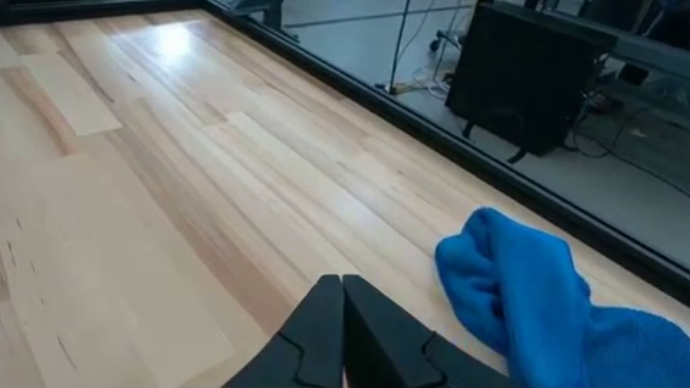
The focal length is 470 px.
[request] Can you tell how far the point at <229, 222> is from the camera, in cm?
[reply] The camera is 35.0 cm from the point at <229, 222>.
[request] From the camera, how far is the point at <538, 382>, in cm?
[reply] Its depth is about 25.2 cm.
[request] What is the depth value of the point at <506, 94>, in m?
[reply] Around 2.412 m.
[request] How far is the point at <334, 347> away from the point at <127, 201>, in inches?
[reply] 12.7 in or so.
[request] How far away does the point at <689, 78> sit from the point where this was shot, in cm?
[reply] It's about 225.4 cm away.
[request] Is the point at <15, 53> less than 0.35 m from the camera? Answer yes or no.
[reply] No.
